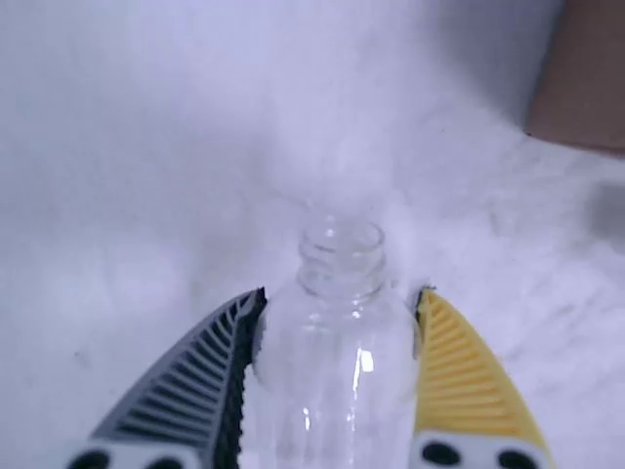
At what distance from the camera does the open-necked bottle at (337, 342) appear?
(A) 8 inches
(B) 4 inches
(B)
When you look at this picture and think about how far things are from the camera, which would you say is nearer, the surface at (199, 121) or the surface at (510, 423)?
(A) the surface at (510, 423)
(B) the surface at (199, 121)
(A)
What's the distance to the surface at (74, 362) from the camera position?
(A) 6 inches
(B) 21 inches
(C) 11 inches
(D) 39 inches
(A)
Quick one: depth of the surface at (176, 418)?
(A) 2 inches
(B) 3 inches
(B)
